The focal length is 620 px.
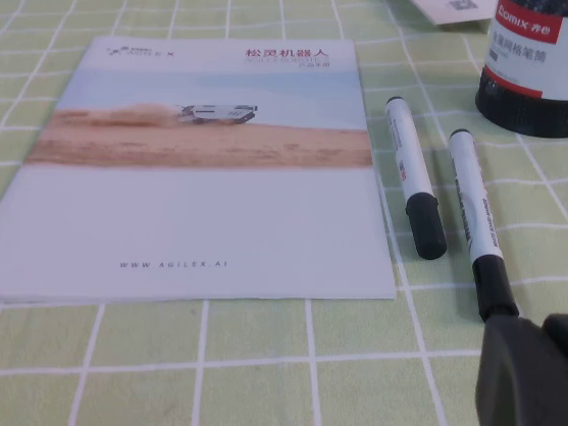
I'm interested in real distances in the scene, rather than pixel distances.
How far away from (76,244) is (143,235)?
3.4cm

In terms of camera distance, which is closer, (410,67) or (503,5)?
(503,5)

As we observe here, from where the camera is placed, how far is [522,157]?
37.4 cm

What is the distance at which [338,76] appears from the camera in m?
0.462

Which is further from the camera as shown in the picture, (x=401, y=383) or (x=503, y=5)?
(x=503, y=5)

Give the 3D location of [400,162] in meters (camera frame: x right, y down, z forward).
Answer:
(0.067, -0.029, 0.357)

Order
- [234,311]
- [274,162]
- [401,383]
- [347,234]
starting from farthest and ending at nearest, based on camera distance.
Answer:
[274,162] → [347,234] → [234,311] → [401,383]

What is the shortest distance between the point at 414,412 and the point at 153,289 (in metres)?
0.134

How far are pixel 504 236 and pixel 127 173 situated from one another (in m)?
0.216

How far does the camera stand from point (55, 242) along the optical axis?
1.068 feet

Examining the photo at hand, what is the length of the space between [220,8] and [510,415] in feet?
1.743

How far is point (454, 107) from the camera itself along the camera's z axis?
0.424 meters

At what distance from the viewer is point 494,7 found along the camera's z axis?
1.711 ft

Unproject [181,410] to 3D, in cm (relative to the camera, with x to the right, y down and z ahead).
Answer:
(-4.1, 7.9, 24.6)

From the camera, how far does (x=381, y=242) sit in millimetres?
319

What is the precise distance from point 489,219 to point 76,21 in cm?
40.9

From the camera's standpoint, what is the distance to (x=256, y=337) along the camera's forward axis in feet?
0.897

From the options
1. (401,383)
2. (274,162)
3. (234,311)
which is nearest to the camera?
(401,383)

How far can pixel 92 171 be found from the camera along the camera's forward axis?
37.3 centimetres

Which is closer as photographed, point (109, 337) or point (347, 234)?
point (109, 337)

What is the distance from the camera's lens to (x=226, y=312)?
0.938 feet

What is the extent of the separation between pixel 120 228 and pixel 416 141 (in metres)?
0.178

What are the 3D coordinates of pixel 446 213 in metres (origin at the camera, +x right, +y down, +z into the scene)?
(0.088, 0.000, 0.336)
